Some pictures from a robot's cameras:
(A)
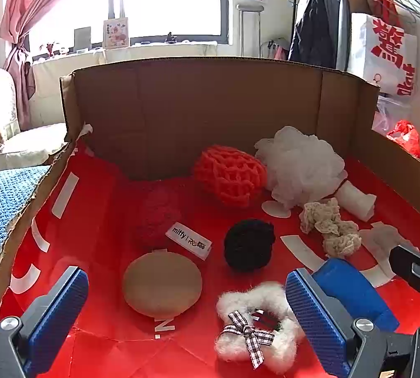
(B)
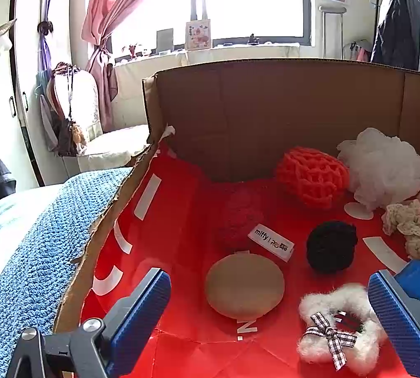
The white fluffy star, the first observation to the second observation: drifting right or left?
Right
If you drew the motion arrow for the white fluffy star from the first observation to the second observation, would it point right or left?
Right
